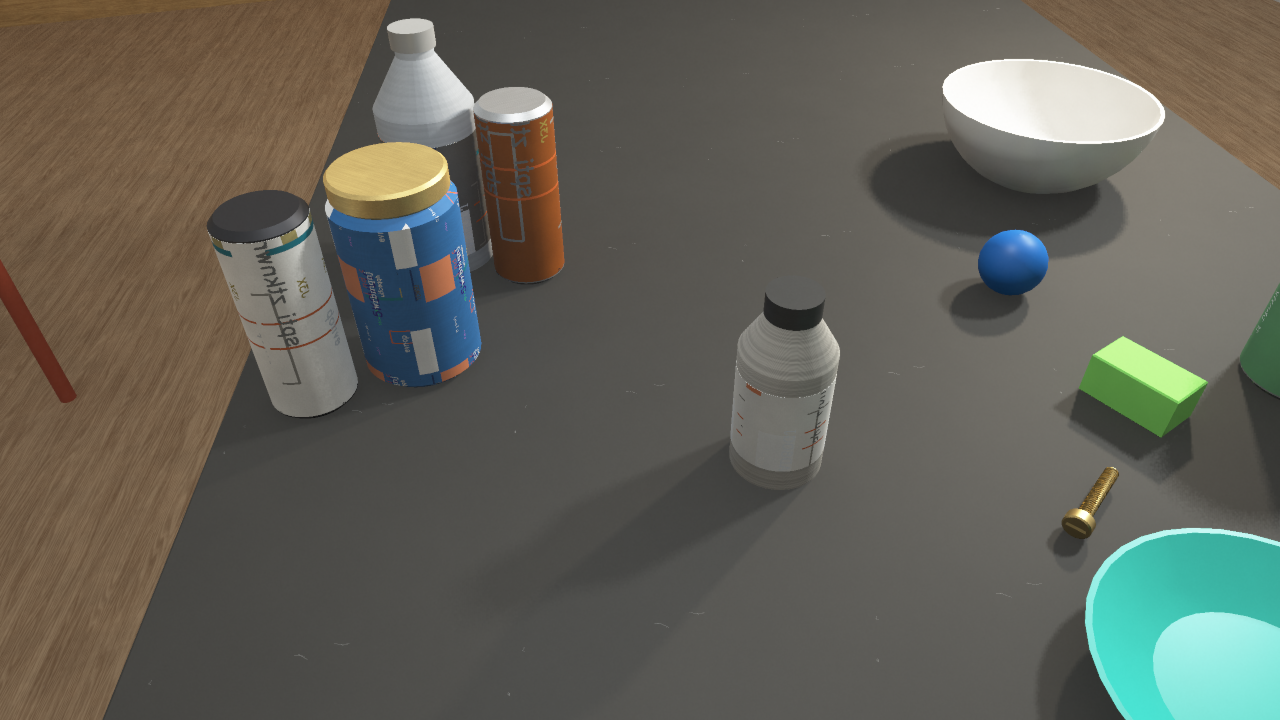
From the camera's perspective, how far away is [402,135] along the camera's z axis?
59.0 centimetres

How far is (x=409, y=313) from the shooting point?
1.704ft

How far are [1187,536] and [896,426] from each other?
0.158 metres

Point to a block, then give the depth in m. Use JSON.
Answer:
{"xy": [1142, 386], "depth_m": 0.517}

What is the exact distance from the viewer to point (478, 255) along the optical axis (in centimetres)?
66.4

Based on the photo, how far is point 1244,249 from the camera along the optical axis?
680 millimetres

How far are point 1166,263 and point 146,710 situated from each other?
71.9cm

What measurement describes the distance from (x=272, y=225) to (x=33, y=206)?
7.277ft

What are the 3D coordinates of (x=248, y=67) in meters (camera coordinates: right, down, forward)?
(-1.308, -0.977, 2.916)

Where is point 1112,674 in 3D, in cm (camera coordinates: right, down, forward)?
(20.5, 13.7, 37.9)

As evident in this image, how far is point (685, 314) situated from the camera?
2.038 feet

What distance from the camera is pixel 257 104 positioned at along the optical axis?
2.680m

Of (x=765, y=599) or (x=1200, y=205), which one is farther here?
(x=1200, y=205)

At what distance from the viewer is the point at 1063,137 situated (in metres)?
0.800

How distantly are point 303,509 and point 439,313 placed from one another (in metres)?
0.136

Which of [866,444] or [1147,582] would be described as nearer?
[1147,582]

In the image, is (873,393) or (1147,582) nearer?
(1147,582)

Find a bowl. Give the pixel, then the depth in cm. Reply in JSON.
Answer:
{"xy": [1047, 115], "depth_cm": 80.9}

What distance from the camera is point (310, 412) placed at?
53.3cm
